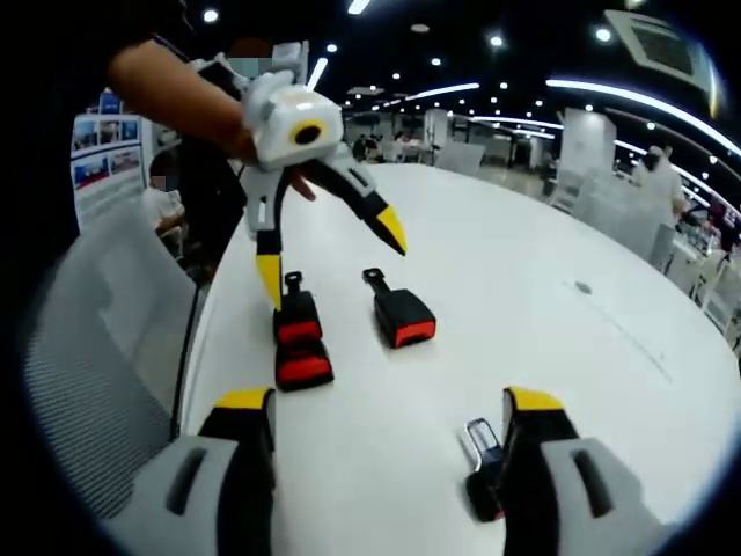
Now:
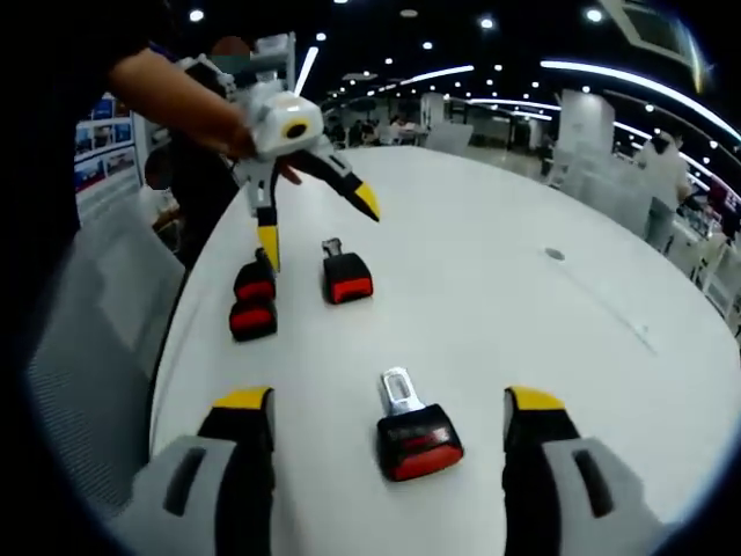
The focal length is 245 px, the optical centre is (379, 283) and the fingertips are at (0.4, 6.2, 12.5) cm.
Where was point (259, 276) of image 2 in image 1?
[302, 311]
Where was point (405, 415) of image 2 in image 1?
[487, 465]
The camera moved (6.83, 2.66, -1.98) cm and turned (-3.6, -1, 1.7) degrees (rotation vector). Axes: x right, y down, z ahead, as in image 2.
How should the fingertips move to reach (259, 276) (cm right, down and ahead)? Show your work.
Same point in image 1: (302, 311)
Lens distortion: too large to triangulate
Depth by eye: about 26.6 cm
Right of the camera: about -14.2 cm
Down from the camera: about -0.8 cm
Offset = (right, down, depth) - fingertips = (-14.2, -0.8, 26.6) - (0.4, 6.2, 12.5) = (-14.6, -7.0, 14.1) cm
Would the fingertips close on that exact spot? no
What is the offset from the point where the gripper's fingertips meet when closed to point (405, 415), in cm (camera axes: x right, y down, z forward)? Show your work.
Same point in image 1: (487, 465)
Lens distortion: too large to triangulate
Depth by eye: about 14.4 cm
Right of the camera: about 1.8 cm
Down from the camera: about 8.7 cm
Offset = (right, down, depth) - fingertips = (1.8, 8.7, 14.4) - (0.4, 6.2, 12.5) = (1.4, 2.5, 1.9) cm
Would the fingertips close on that exact spot? no
